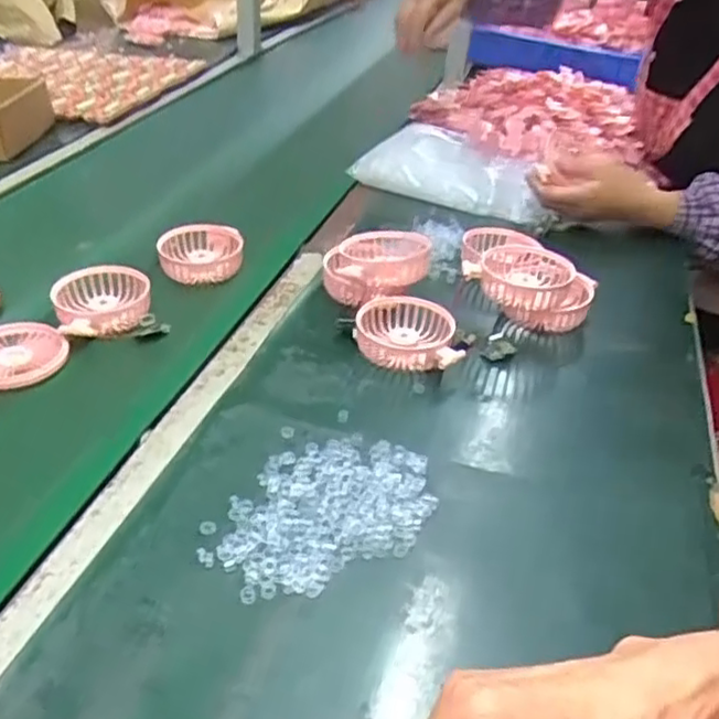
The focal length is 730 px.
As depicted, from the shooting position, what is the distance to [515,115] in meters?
1.138

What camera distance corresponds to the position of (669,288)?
2.657 ft

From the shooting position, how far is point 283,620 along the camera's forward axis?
0.442m

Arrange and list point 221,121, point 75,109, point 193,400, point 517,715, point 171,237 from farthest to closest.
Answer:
1. point 221,121
2. point 75,109
3. point 171,237
4. point 193,400
5. point 517,715

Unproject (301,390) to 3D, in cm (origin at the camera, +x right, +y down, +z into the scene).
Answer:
(-4.9, 2.7, 62.1)

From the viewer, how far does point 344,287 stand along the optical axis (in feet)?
2.391

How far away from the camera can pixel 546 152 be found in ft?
3.391

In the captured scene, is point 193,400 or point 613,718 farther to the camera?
point 193,400

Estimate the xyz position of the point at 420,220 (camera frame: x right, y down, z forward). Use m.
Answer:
(0.078, -0.178, 0.935)

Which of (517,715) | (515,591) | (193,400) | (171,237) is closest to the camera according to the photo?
(517,715)

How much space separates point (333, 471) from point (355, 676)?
160mm

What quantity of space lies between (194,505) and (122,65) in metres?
1.060

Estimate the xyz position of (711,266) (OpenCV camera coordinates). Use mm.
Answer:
(447, -118, 931)

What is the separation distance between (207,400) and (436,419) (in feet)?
0.631

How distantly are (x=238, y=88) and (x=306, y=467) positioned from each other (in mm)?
991

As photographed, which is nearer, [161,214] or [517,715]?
[517,715]

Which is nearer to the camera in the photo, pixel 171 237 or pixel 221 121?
pixel 171 237

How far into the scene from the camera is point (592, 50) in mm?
1474

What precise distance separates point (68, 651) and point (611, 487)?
394 millimetres

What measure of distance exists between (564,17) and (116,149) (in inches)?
34.55

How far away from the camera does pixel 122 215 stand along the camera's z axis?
1.320 meters

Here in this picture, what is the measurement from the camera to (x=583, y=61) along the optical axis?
1420 mm

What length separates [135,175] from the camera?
1.287m
